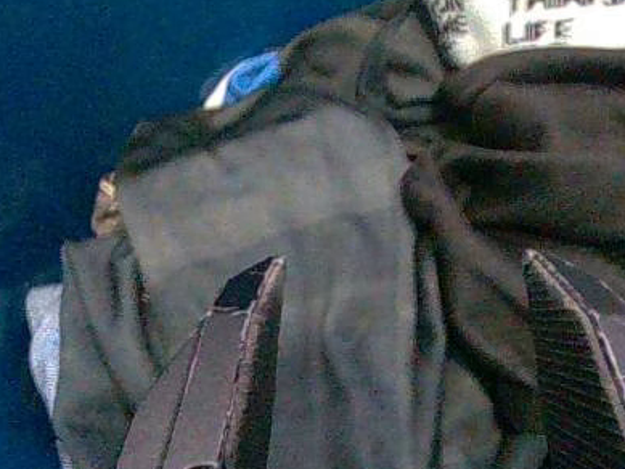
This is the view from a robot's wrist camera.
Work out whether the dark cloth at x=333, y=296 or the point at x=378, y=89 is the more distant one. point at x=378, y=89
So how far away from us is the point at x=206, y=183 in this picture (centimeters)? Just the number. 21.7
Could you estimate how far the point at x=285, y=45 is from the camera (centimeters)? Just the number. 26.6
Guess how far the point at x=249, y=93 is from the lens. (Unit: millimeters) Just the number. 256
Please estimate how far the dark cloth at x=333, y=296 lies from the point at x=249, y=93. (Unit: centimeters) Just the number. 10.0
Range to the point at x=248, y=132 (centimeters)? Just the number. 23.1
